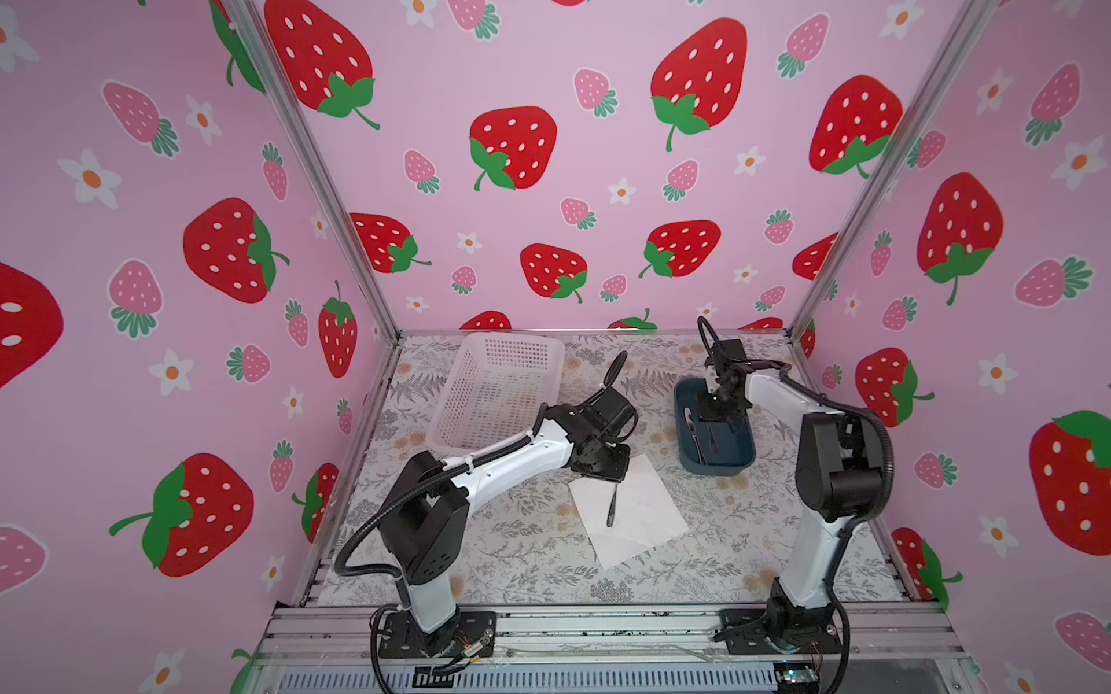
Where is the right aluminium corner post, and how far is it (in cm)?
(853, 251), 103.6 cm
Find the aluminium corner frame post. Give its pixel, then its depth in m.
(388, 302), 1.194 m
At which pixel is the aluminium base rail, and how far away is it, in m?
(539, 649), 0.744 m
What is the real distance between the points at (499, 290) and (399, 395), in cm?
38.8
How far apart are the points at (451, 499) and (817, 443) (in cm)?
45.2
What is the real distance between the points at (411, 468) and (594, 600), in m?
0.50
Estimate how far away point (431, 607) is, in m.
0.60
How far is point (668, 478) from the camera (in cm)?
95.4
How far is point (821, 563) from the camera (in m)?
0.60
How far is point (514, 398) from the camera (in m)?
1.09
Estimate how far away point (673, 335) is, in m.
1.25
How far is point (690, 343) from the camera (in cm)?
122.9
